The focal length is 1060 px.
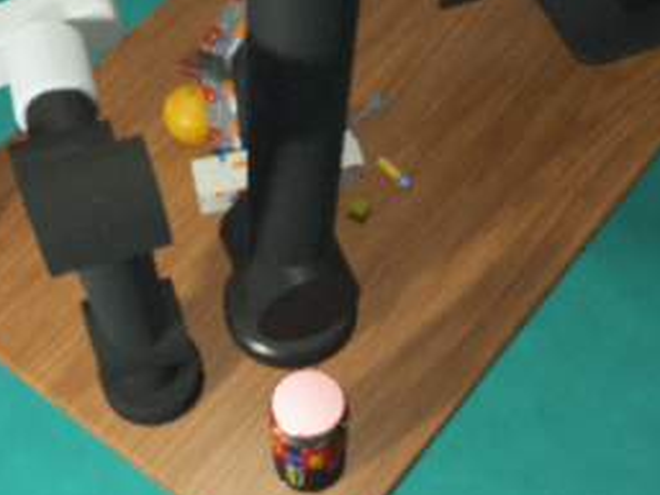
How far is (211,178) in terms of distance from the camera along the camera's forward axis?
112.8cm

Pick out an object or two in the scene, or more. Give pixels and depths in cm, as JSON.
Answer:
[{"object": "jar", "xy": [309, 432], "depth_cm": 86.2}]

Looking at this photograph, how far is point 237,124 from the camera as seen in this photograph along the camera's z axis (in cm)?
112.2

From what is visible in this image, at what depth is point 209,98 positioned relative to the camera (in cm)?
110.6

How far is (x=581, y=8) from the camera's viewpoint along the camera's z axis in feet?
4.26

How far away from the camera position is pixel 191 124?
1.16 meters

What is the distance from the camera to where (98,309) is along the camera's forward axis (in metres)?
0.82

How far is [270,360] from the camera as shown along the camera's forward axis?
1.02 metres
